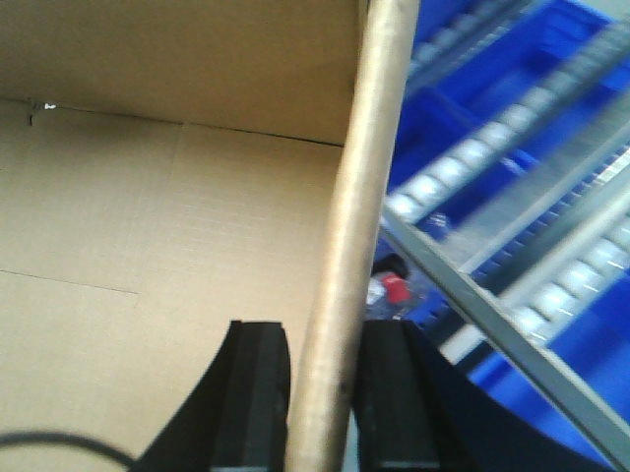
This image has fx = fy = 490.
Query: Can you tell how far the surface at 79,331 is from the camera?
Result: about 31.8 centimetres
Query: Can you tell how far the surface at 190,250 is from the camera?
Result: about 32.9 centimetres
Query: Can you tell how far the surface at 434,389 is from the camera?
Result: about 8.3 centimetres
Query: Can you tell how far the surface at 440,378 is from the camera?
Result: about 8.7 centimetres
